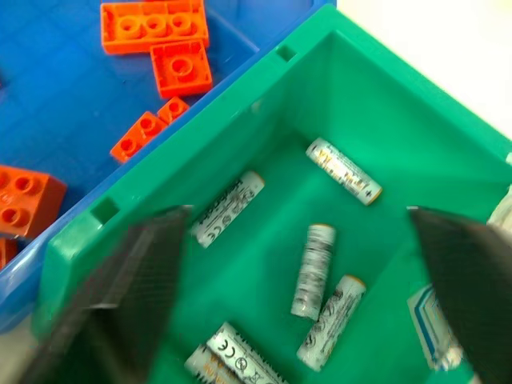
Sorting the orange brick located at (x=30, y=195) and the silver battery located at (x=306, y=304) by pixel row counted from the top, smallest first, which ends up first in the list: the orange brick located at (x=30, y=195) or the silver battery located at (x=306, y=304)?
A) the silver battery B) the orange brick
B)
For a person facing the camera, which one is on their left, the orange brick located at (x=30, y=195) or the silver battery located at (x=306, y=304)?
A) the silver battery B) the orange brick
A)
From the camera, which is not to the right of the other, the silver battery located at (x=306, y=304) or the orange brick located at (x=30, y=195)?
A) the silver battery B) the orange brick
B)
